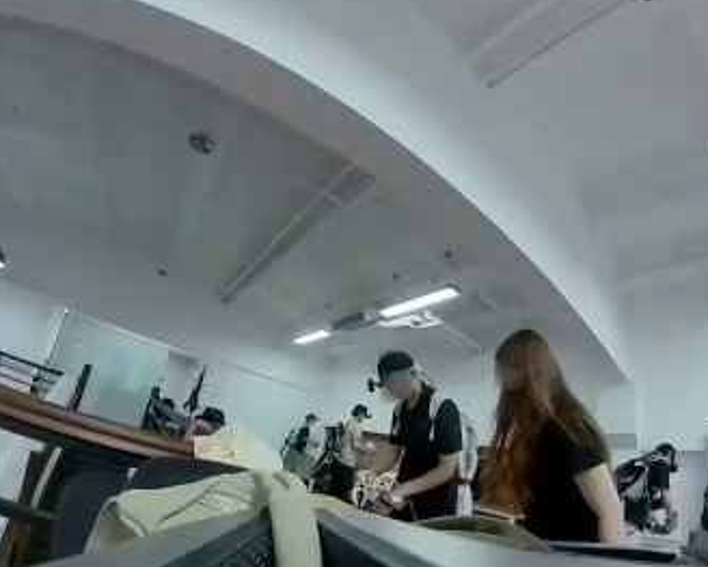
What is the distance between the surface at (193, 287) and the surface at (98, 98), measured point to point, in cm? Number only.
320.9
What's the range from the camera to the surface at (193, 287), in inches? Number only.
194.0
